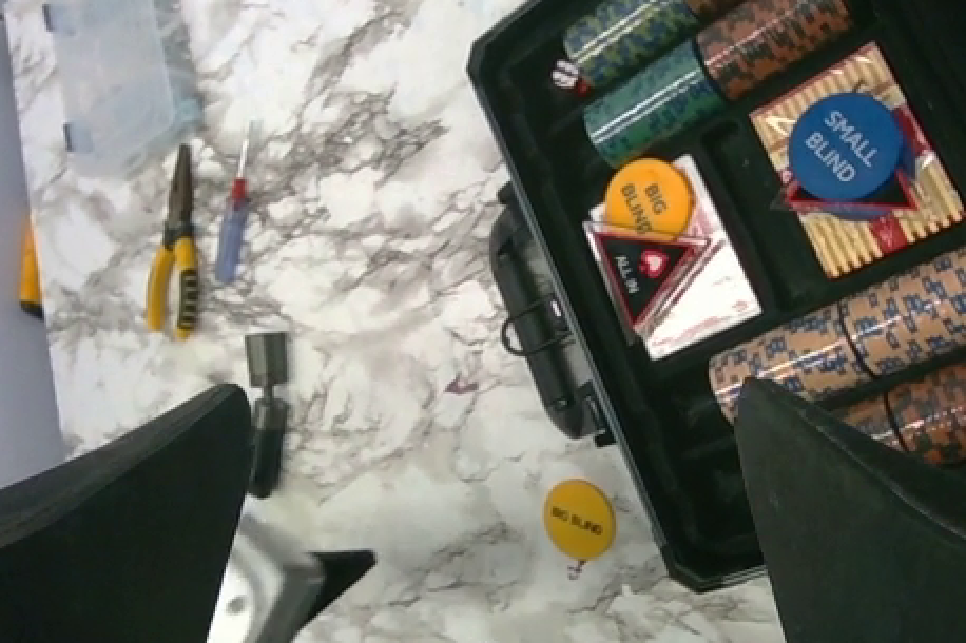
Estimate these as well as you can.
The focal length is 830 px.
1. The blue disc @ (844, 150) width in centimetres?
It measures about 4.8 cm.
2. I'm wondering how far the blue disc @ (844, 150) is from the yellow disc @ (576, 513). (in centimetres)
That's roughly 26.1 cm.
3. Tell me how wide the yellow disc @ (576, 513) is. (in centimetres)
Best guess: 4.7 cm.
